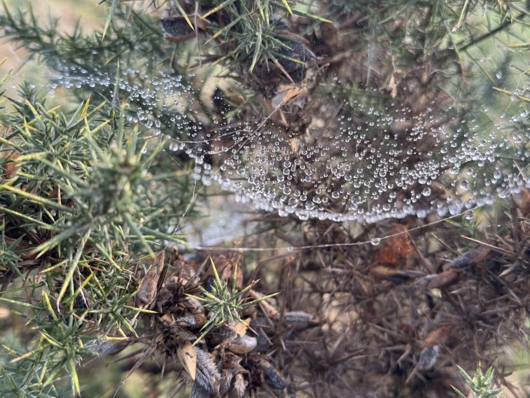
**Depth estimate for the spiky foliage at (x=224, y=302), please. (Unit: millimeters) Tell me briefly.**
The spiky foliage at (x=224, y=302) lies at roughly 148 mm from the camera.

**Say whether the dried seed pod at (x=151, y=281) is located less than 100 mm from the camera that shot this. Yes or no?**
no

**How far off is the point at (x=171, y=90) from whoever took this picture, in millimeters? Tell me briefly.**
The distance from the camera to the point at (x=171, y=90) is 221 mm.

